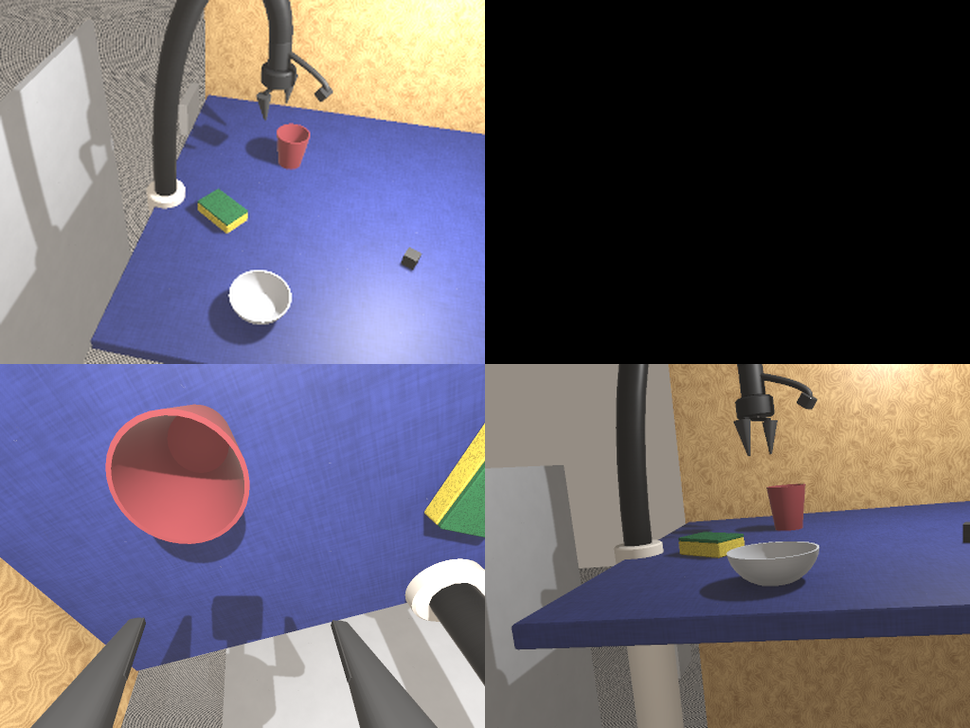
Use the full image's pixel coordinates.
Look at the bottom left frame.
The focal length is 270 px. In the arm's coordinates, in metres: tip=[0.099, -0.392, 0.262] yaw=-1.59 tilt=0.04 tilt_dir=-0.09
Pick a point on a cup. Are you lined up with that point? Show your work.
Cup: at (178, 474)
Spot straight below the gripper: (240, 481)
Error right in the picture ≈ -0.053 m
Error up in the picture ≈ 0.013 m
Picture right, in the arm's axes = (cos(yaw), sin(yaw)) = (cos(-1.59), sin(-1.59)) = (-0.019, -1.000)
Picture up, in the arm's axes = (-sin(yaw), cos(yaw)) = (1.000, -0.019)
Move = error right × picture right + error up × picture up = -0.053 × (-0.019, -1.000) + 0.013 × (1.000, -0.019) = (0.014, 0.053) m
Target = tip + move = (0.099, -0.392) + (0.014, 0.053) = (0.113, -0.339) m
Length of the move = √(0.014² + 0.053²) = 0.055 m
Lined up (within 0.02 m)? 0.055 ≥ 0.02, so no
